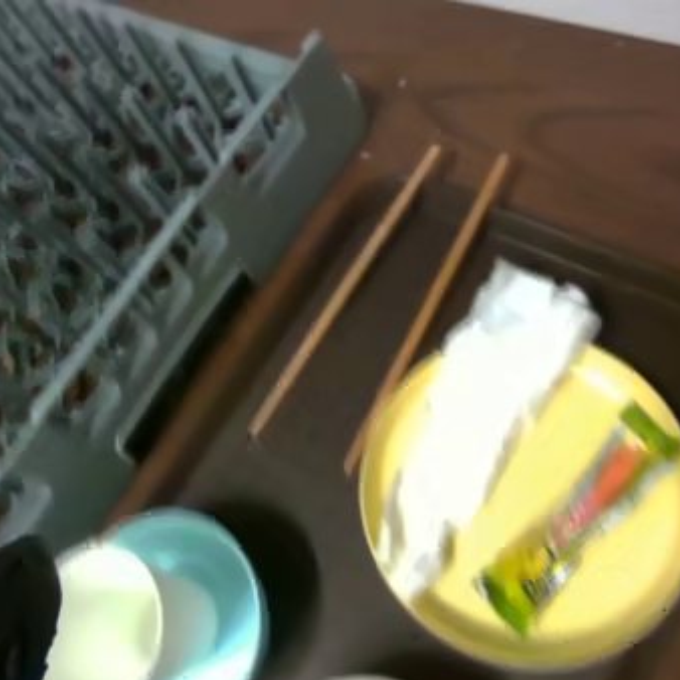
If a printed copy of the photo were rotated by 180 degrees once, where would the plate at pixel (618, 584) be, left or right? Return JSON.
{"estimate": "left"}
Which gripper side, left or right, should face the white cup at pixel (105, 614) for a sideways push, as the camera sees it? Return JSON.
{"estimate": "left"}
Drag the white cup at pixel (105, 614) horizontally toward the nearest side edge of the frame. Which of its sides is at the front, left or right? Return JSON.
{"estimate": "left"}
